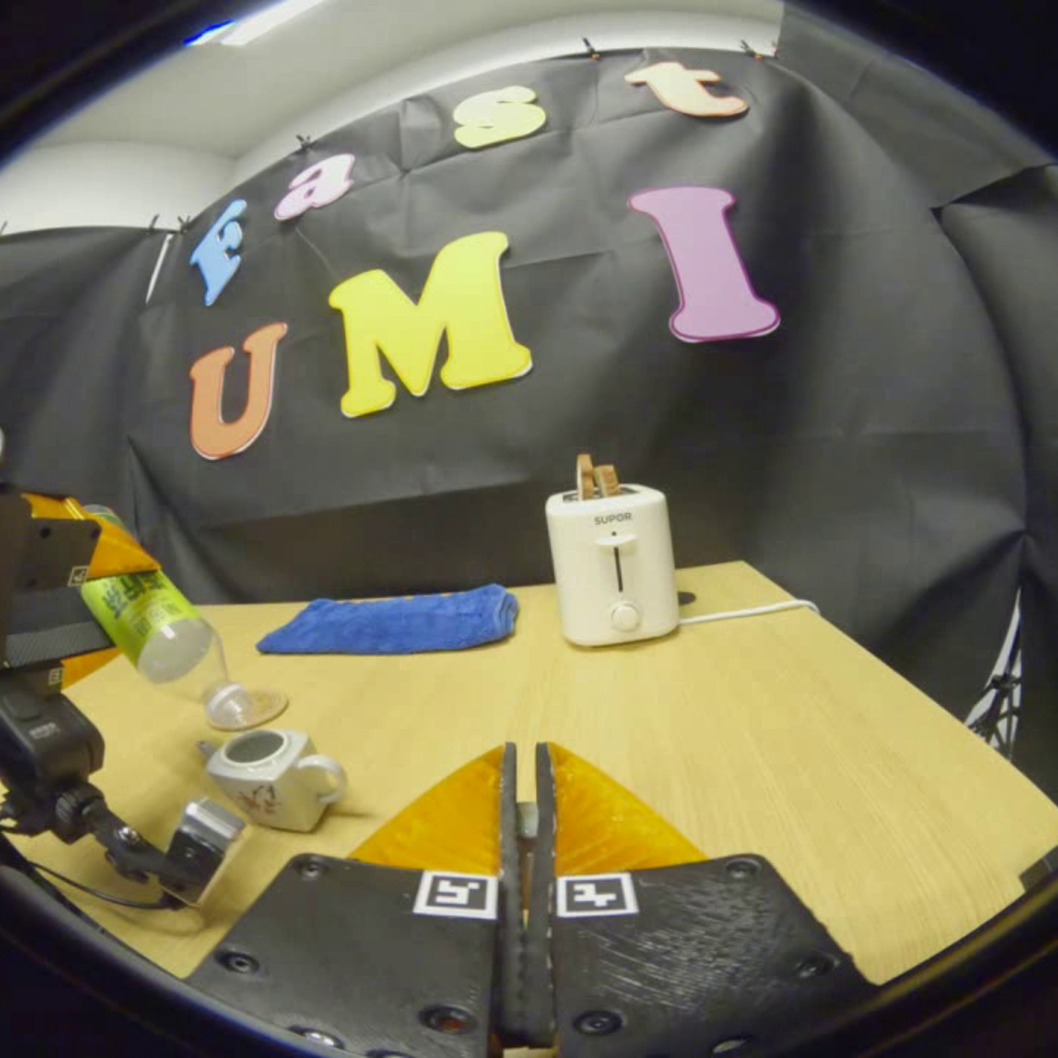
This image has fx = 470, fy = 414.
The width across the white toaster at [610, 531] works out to 5 inches.
